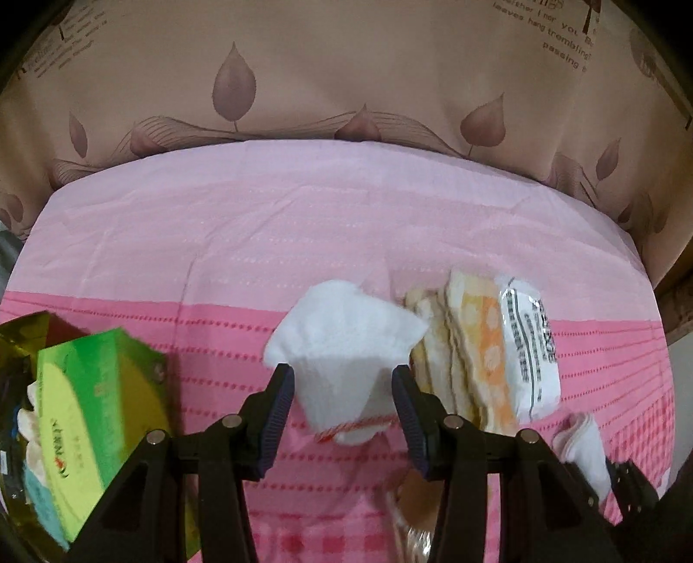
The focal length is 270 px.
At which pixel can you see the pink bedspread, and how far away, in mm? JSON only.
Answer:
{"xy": [303, 225], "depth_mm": 202}

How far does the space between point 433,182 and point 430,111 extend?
0.090 meters

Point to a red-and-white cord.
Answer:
(355, 427)

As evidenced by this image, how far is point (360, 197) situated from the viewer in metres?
0.219

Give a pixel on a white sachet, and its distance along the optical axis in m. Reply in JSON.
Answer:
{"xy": [529, 342], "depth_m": 0.156}

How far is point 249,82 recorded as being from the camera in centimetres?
19.7

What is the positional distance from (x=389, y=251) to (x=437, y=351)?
85 millimetres

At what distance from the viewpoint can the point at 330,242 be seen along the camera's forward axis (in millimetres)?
196

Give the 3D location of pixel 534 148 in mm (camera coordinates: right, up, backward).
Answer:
(248, 193, -233)

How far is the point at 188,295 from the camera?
0.170 metres

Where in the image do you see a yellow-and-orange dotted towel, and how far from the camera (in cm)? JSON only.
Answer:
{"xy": [472, 347], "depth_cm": 13.5}

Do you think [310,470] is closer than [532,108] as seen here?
Yes

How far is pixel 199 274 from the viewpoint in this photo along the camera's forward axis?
7.02 inches

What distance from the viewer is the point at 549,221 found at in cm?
23.6

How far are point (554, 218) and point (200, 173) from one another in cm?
41.1

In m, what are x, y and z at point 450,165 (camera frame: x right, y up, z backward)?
(0.122, 0.150, -0.253)

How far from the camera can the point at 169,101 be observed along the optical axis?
0.194 meters

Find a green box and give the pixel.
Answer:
(91,416)

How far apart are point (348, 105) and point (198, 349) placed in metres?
0.271

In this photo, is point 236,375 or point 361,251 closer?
point 236,375

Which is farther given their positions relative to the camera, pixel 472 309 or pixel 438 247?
pixel 438 247

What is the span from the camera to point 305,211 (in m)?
0.208
